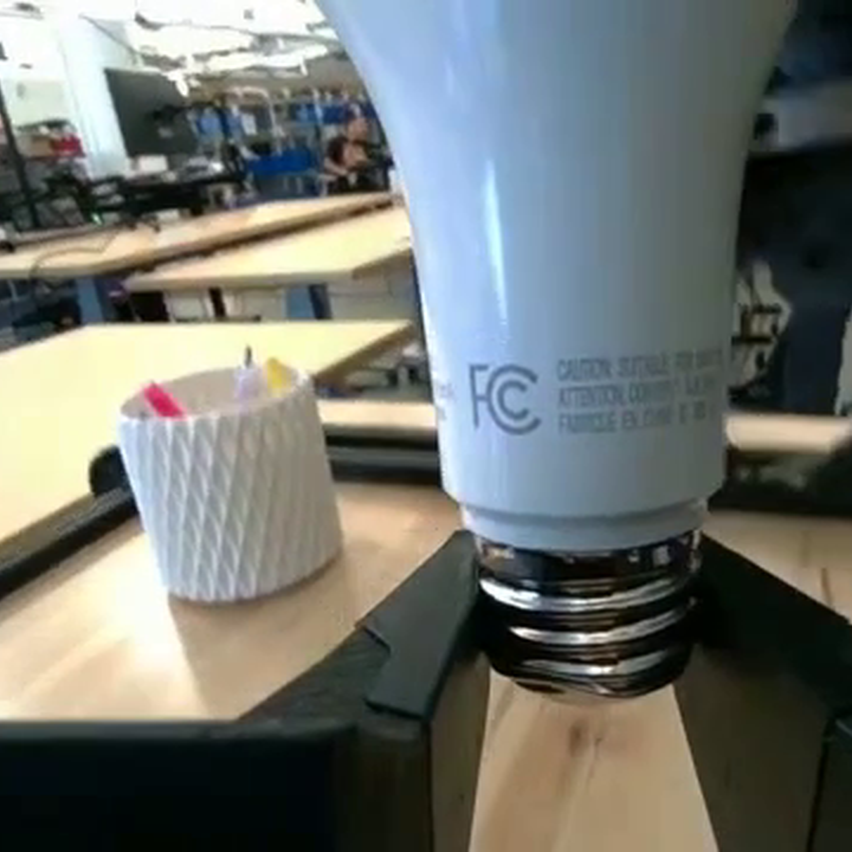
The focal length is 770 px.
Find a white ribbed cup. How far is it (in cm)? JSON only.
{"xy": [226, 465], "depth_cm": 43.3}
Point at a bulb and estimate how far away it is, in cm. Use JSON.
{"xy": [569, 105], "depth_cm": 7.0}
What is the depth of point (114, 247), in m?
2.474
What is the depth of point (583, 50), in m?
0.068
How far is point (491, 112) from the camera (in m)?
0.072
